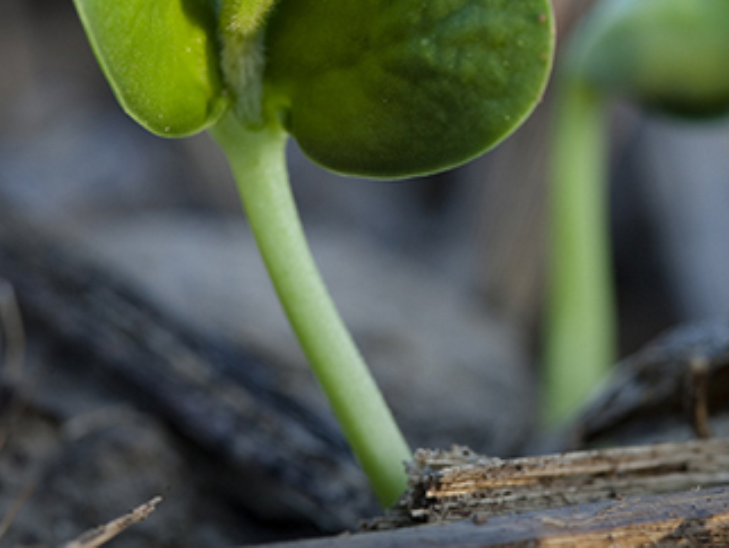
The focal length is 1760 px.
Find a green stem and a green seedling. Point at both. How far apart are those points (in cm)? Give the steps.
Green stem: pixel (311, 304), depth ~ 10.0 cm
Green seedling: pixel (297, 50), depth ~ 10.0 cm
Gap across the image ~ 1.4 cm
Depth gap = 10.0 - 10.0 = 0.0 cm
Total distance = sqrt(gap across the image**2 + depth gap**2) = sqrt(1.4**2 + 0.0**2) = 1.4 cm
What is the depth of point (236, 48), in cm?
9.9
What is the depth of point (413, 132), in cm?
9.9
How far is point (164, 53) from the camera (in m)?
0.094
